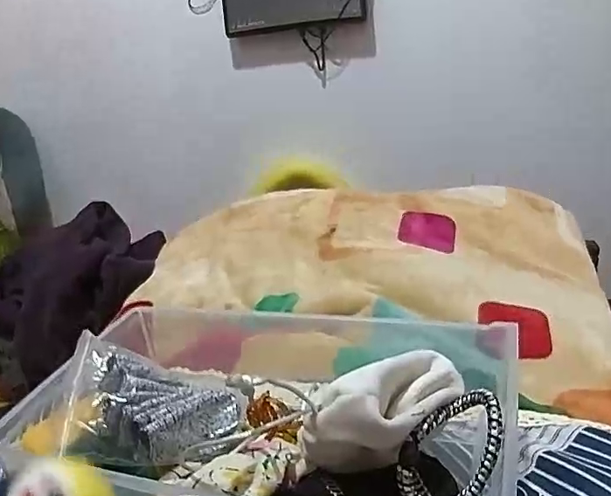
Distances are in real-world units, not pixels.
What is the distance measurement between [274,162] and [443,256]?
0.996 metres

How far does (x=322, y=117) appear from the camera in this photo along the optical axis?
5.161 feet

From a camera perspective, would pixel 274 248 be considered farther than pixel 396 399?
Yes

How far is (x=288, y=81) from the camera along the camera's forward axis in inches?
61.17

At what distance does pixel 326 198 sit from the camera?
0.894 m

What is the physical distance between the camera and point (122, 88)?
1.633 meters

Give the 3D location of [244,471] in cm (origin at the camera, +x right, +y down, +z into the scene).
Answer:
(-2.8, 9.7, 22.1)

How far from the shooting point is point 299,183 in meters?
1.627

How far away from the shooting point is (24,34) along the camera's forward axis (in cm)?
160.8

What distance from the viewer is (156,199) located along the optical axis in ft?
5.737

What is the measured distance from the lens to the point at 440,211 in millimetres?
837

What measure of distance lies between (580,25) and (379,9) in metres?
0.570

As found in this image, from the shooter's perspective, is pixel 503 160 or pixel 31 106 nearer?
pixel 503 160

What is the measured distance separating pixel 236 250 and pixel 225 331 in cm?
47.2

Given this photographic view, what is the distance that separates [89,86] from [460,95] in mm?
1151

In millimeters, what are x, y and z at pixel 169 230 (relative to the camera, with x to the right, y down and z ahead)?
(-454, -72, 1780)

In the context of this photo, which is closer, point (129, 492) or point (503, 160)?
point (129, 492)
